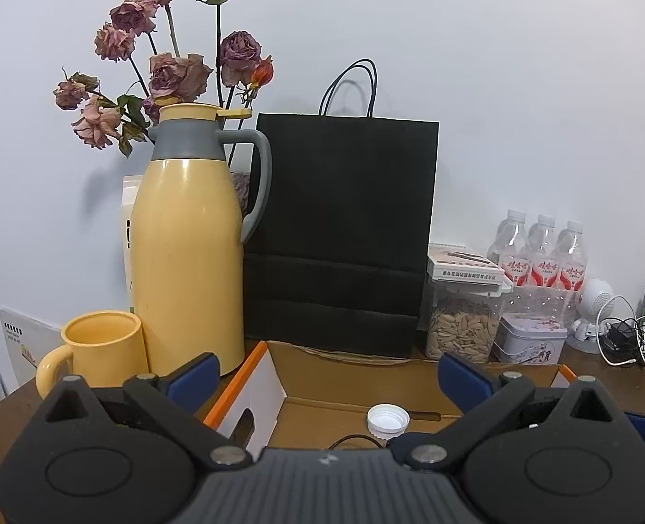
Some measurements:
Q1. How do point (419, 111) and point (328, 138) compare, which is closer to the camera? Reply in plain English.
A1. Looking at point (419, 111) and point (328, 138), what sits nearer the lens is point (328, 138).

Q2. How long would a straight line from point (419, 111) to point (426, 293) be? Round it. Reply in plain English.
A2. The distance separating point (419, 111) and point (426, 293) is roughly 30 cm.

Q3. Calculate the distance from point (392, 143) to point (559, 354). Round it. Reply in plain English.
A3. Between point (392, 143) and point (559, 354), the distance is 41 cm.

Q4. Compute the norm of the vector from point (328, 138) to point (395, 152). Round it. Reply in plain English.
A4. Measured in 3D, the distance from point (328, 138) to point (395, 152) is 9 cm.

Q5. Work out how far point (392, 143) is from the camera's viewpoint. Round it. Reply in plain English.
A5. In camera coordinates, point (392, 143) has a depth of 42 cm.

